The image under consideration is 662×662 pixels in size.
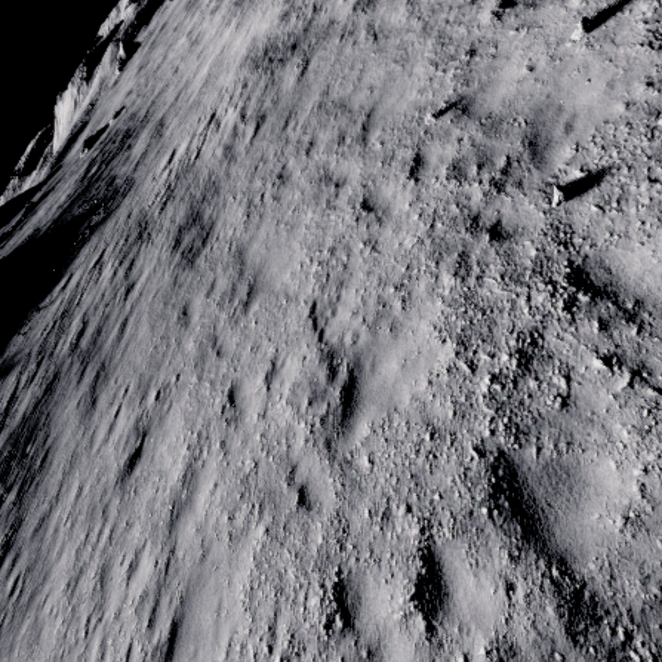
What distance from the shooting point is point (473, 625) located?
435 centimetres

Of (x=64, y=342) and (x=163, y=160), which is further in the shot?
(x=163, y=160)

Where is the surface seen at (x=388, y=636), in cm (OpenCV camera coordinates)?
(51, 284, 479)

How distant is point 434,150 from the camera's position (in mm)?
7504

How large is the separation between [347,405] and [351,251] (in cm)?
273

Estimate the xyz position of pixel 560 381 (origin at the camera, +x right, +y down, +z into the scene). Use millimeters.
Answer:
(2129, 445, 4698)

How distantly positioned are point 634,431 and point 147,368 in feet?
33.7

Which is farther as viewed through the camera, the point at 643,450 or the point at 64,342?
the point at 64,342

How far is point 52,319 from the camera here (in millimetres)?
20338

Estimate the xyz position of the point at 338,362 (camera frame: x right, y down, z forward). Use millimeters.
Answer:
(78, 419, 6932)

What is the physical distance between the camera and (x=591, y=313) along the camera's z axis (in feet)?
15.6

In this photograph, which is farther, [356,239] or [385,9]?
[385,9]

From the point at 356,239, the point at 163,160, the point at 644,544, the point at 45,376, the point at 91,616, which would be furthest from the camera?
the point at 163,160

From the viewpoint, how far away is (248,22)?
75.8ft

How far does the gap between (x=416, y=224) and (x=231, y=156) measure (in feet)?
32.0

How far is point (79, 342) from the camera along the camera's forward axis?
16.4 meters

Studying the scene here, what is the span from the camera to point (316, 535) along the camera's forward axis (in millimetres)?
5873

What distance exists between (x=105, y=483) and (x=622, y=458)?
9.86 metres

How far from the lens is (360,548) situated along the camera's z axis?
539 cm

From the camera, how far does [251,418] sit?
307 inches

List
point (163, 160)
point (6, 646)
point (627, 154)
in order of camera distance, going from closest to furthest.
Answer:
point (627, 154)
point (6, 646)
point (163, 160)

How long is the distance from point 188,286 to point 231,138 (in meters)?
6.39

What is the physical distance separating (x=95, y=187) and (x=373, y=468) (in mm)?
32446
